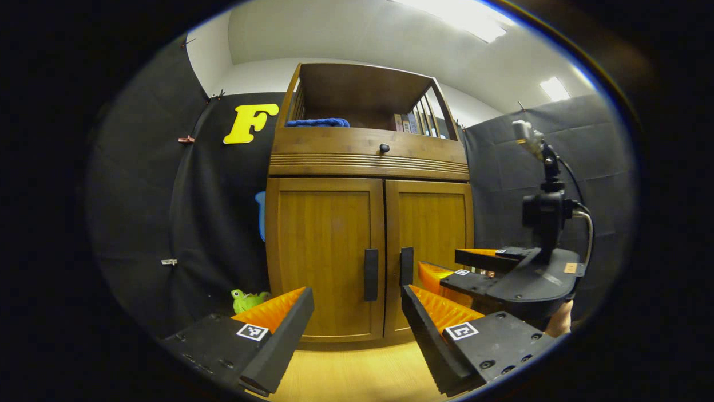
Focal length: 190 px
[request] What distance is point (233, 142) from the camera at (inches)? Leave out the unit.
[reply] 30.3
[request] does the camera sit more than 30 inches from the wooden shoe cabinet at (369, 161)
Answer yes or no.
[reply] No
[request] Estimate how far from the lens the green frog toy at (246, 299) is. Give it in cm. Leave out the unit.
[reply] 42.8
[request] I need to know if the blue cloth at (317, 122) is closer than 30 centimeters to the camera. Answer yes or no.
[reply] No
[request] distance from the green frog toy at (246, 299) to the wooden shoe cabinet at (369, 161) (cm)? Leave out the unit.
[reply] 60.9
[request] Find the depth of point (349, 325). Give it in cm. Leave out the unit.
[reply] 38.6
